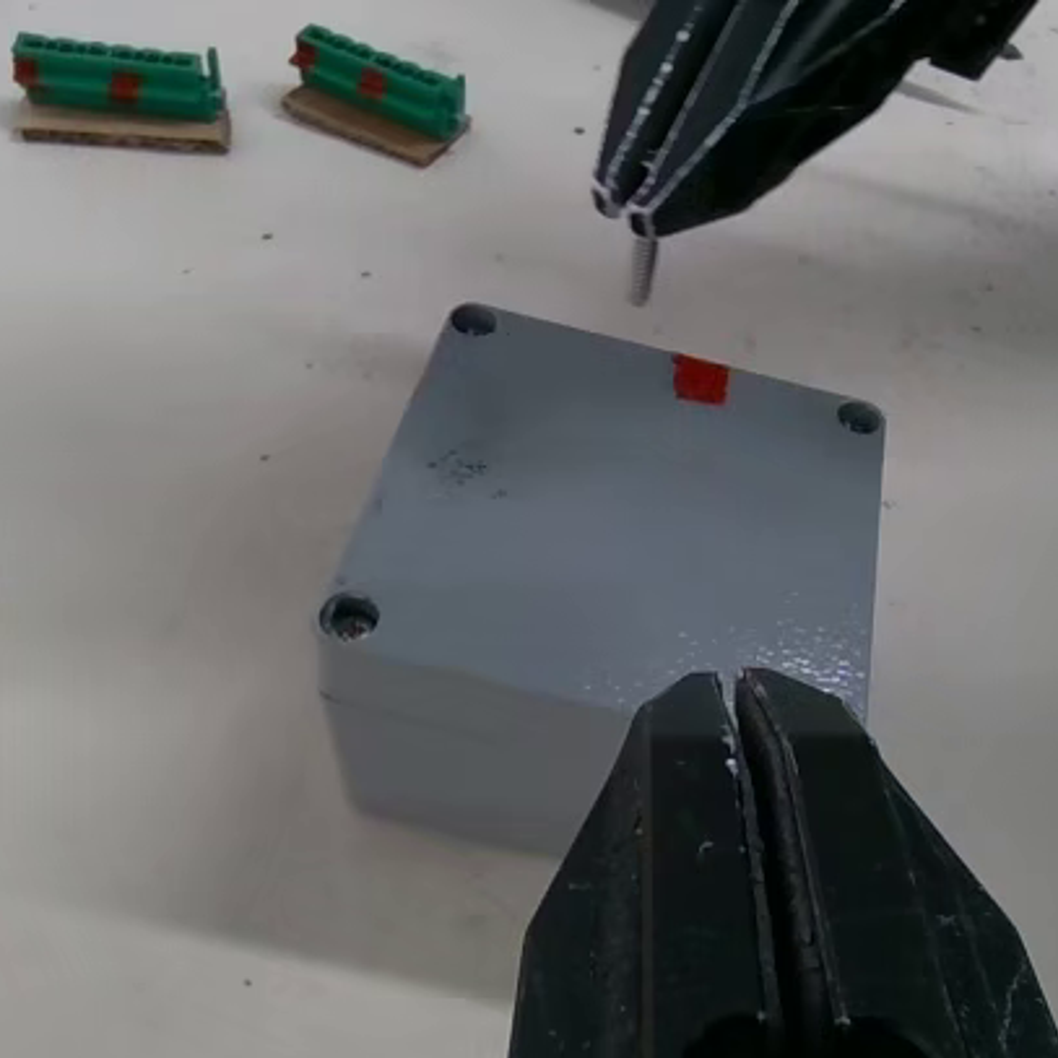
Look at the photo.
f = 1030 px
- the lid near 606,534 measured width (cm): 7.5
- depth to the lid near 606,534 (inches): 5.7
